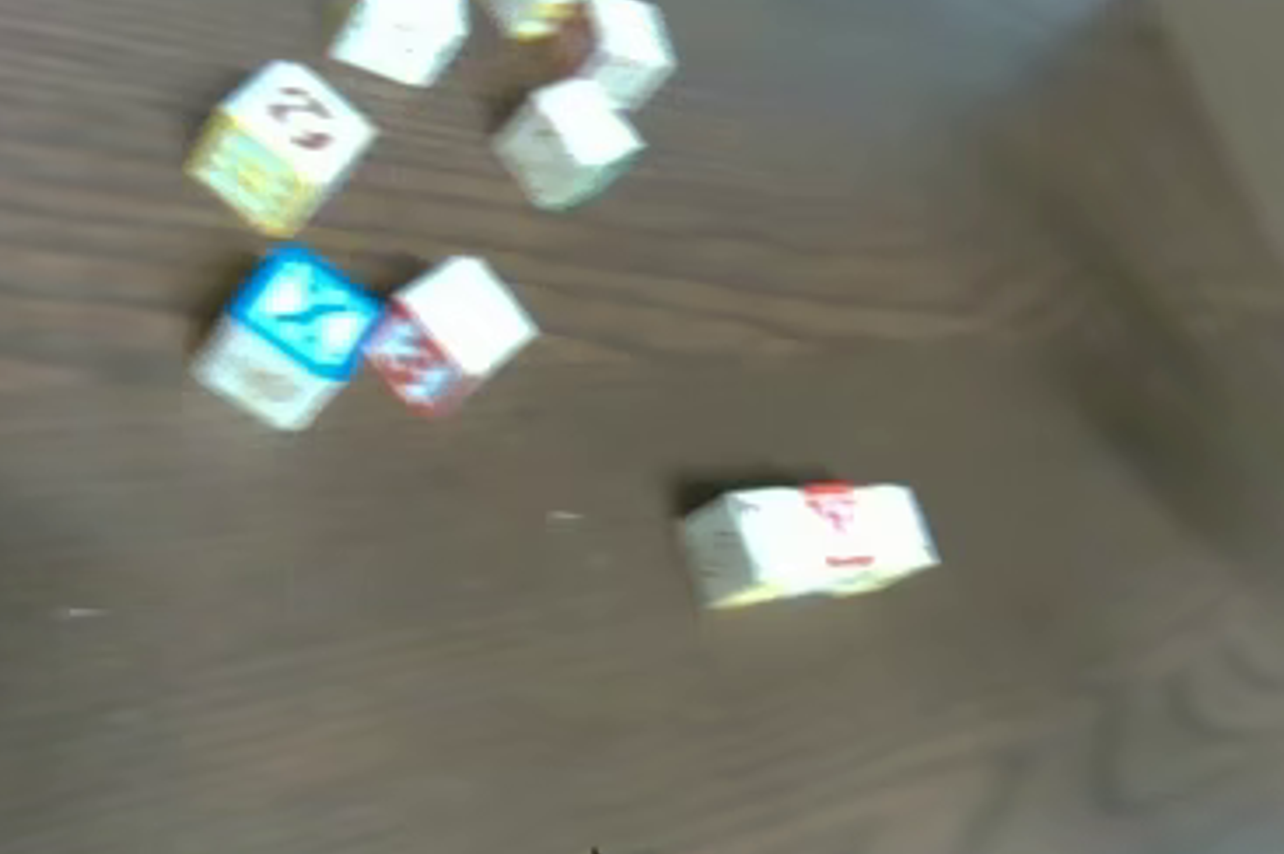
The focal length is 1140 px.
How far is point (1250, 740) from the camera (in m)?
0.580
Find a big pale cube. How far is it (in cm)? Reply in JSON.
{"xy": [400, 36], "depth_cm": 36.2}
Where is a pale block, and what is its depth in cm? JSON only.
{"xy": [456, 330], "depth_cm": 31.9}
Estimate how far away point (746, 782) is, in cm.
36.3
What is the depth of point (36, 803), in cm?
24.0
